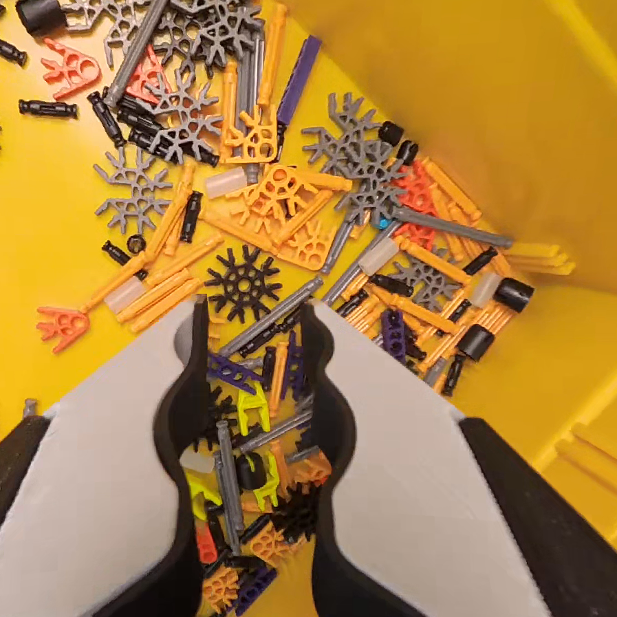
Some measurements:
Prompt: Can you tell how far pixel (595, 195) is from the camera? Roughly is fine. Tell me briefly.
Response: Measured from the camera, pixel (595, 195) is 13 cm away.

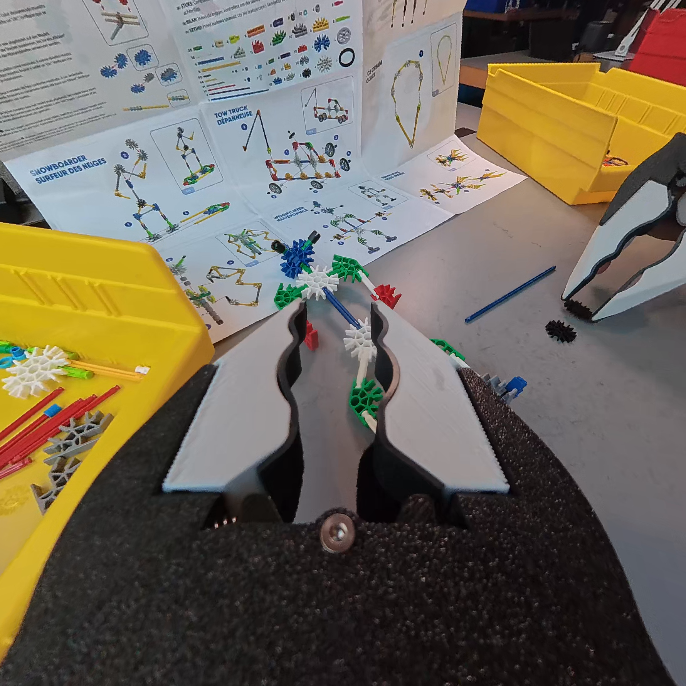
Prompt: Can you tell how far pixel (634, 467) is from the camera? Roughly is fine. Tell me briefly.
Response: Measured from the camera, pixel (634, 467) is 20 cm away.

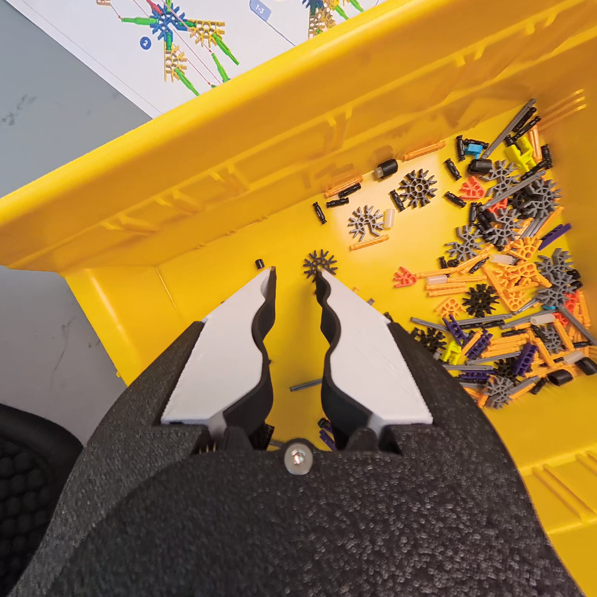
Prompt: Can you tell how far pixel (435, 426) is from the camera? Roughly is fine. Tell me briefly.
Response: Measured from the camera, pixel (435, 426) is 6 cm away.

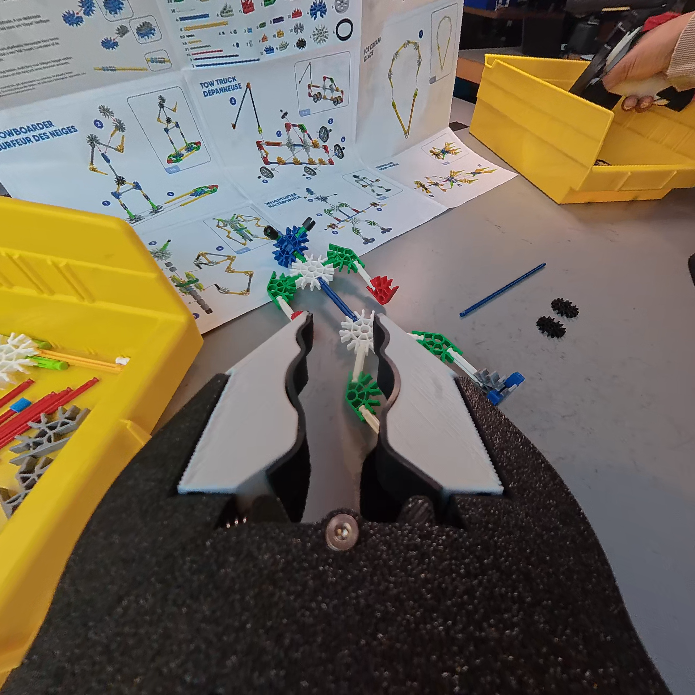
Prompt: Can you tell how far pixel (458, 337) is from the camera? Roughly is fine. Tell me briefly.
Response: Measured from the camera, pixel (458, 337) is 24 cm away.

